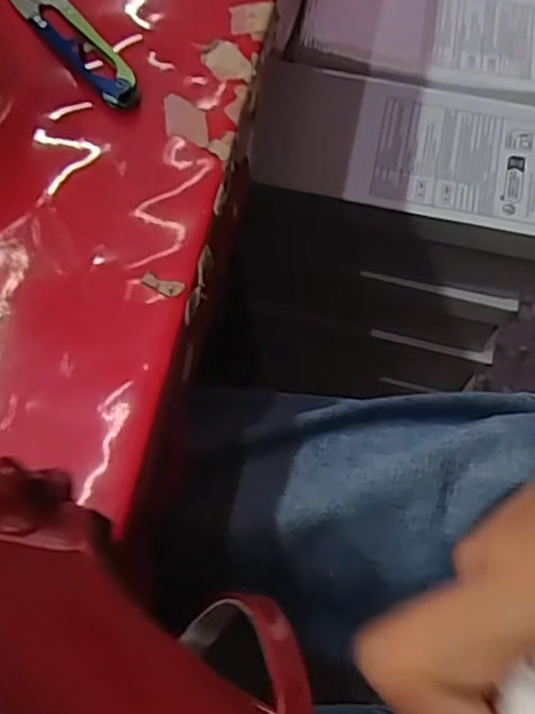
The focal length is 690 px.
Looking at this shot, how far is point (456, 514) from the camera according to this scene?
1.092 ft

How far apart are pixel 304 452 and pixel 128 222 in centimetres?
15.0

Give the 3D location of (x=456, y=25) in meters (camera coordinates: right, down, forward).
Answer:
(0.151, -0.264, 0.569)

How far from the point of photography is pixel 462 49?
0.572 metres

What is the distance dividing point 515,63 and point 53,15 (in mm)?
401

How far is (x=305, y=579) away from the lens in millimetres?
347

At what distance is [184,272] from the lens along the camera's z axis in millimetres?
278

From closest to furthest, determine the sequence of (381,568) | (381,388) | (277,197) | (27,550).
1. (27,550)
2. (381,568)
3. (277,197)
4. (381,388)

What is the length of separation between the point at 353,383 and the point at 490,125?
336mm

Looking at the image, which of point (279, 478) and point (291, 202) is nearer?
point (279, 478)

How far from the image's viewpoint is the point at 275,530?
13.48 inches

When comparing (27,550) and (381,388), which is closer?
(27,550)

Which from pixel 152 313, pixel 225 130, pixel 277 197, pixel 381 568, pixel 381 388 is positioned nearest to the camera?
pixel 152 313

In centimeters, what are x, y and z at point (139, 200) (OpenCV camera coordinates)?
(-5.4, -6.6, 29.5)

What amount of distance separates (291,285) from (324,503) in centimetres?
36.6

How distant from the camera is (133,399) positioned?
0.256 m

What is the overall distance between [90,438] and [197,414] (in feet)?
0.401

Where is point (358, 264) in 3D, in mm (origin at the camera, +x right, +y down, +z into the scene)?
(80, -80, 611)

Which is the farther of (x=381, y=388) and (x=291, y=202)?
(x=381, y=388)

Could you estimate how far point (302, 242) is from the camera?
1.974 feet

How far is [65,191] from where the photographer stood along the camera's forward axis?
0.965 feet

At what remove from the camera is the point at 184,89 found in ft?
1.047

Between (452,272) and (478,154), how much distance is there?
3.75 inches
